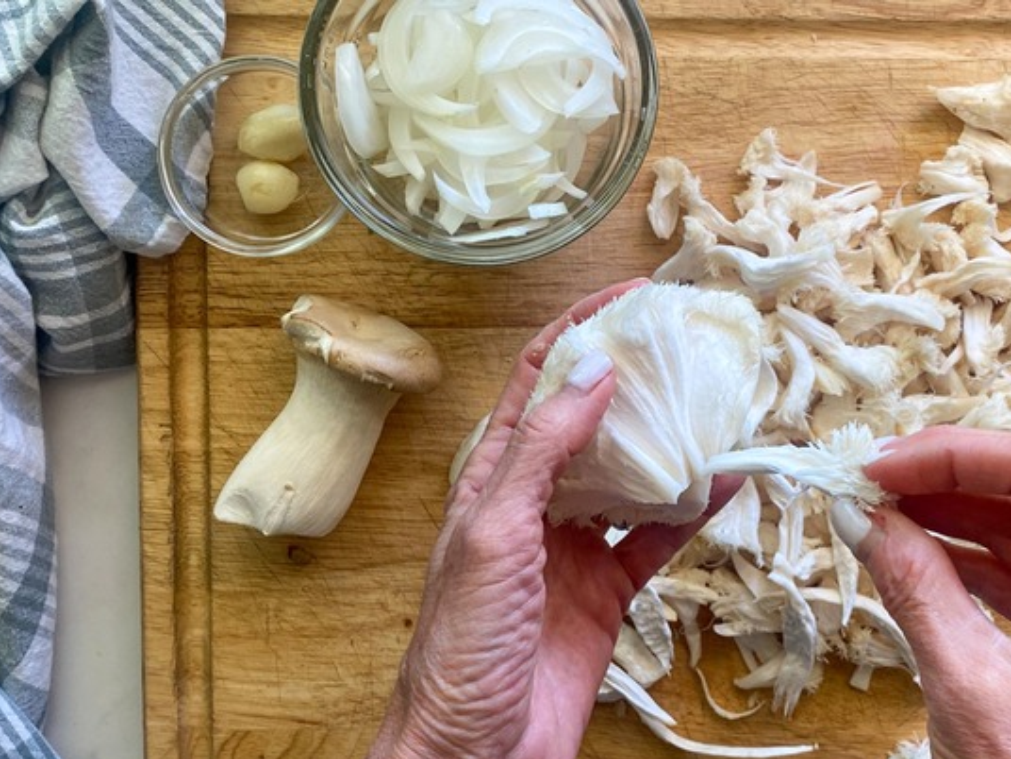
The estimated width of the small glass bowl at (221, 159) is 69 mm.
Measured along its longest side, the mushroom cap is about 57 mm.
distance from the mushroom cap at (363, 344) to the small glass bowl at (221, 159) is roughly 92 mm
